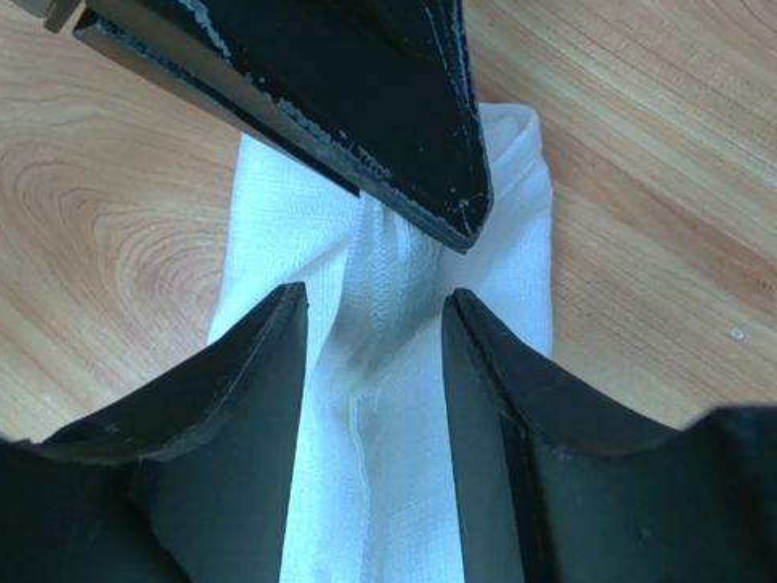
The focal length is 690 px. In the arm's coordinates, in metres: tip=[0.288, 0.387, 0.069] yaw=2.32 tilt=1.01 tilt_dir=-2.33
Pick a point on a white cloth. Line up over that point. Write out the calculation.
White cloth: pixel (370, 550)
Where the gripper would land: (377, 305)
Offset right in the picture ≈ -0.004 m
Offset up in the picture ≈ -0.062 m
Picture right, in the arm's axes = (cos(yaw), sin(yaw)) = (cos(2.32), sin(2.32)) = (-0.681, 0.732)
Picture up, in the arm's axes = (-sin(yaw), cos(yaw)) = (-0.732, -0.681)
Move = offset right × picture right + offset up × picture up = -0.004 × (-0.681, 0.732) + (-0.062) × (-0.732, -0.681) = (0.048, 0.039) m
Target = tip + move = (0.288, 0.387) + (0.048, 0.039) = (0.336, 0.426) m
Distance to move = √(0.048² + 0.039²) = 0.062 m
Already lined up (within 0.02 m)? 0.062 ≥ 0.02, so no
